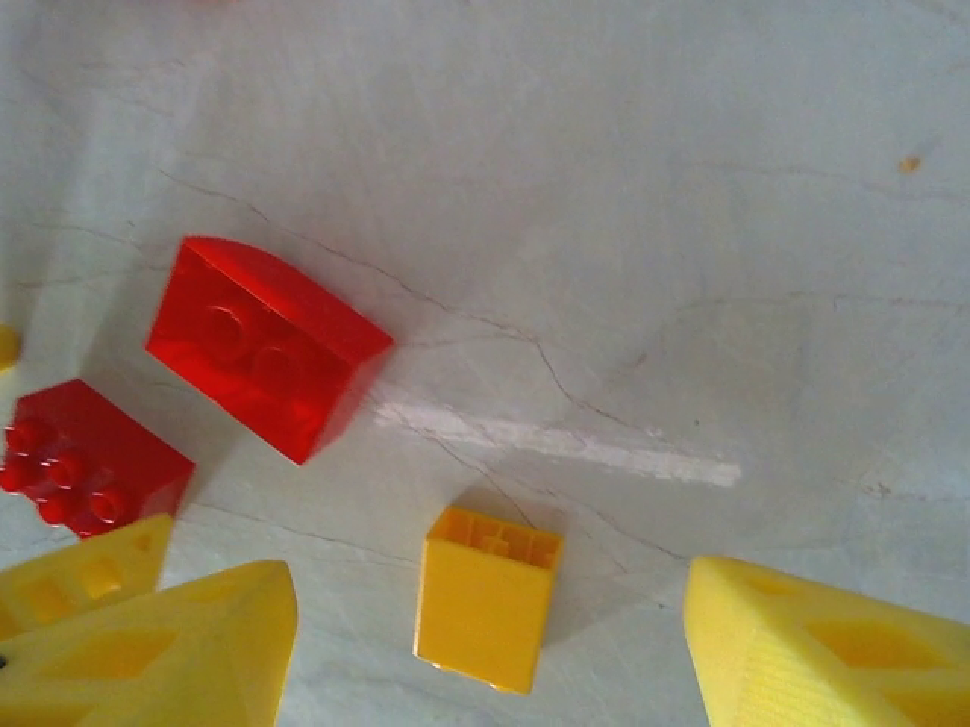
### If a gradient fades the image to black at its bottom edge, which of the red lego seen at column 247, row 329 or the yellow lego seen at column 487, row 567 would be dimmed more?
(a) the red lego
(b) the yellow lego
b

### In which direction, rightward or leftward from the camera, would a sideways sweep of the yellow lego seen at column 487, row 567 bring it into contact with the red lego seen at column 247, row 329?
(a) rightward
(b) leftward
b

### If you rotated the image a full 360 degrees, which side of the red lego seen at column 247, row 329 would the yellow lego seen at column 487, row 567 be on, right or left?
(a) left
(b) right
b

